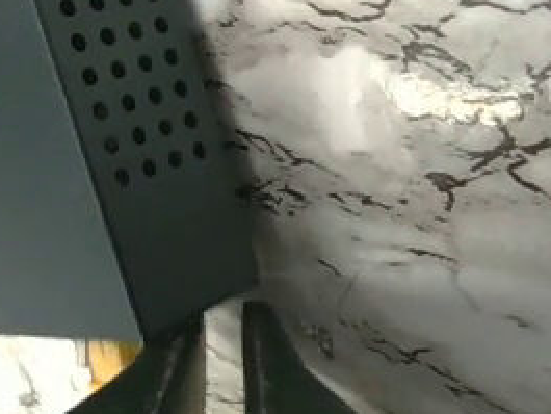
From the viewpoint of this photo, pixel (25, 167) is 133 mm away.
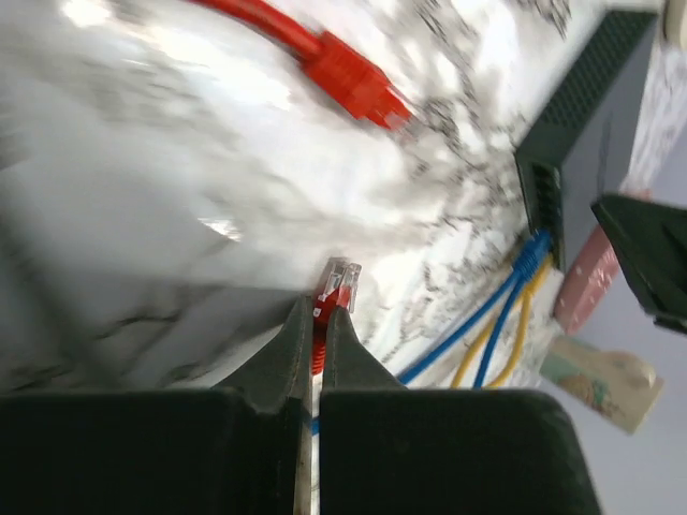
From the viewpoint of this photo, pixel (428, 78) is 146 mm away.
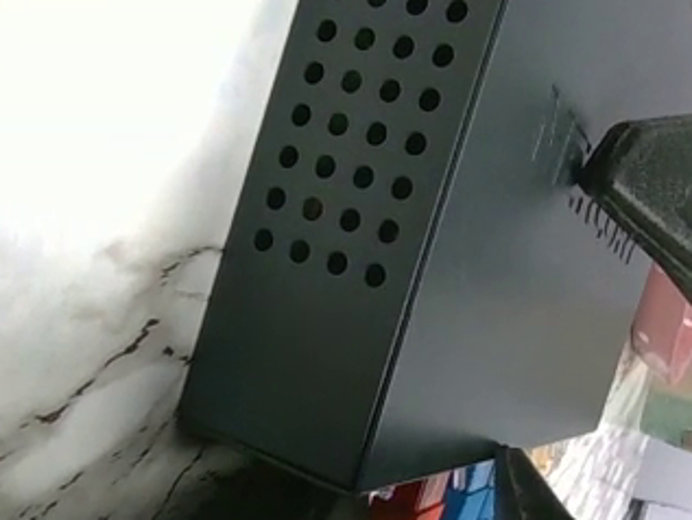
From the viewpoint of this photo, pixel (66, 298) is 85 mm away.
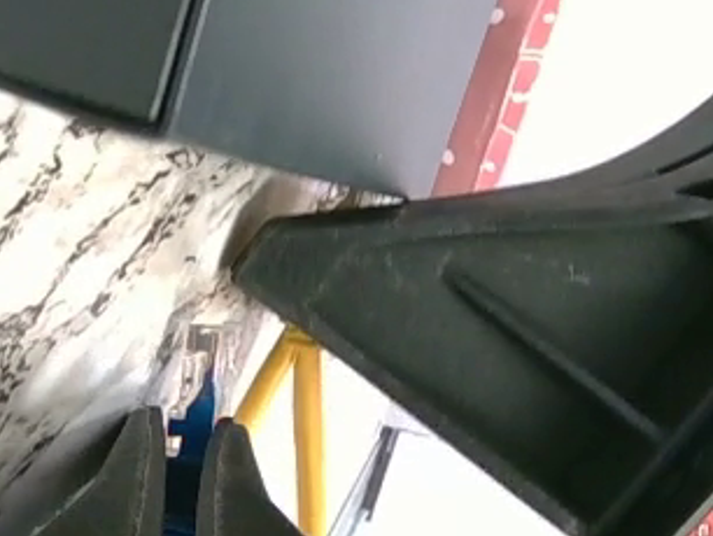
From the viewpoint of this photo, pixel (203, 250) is 150 mm away.
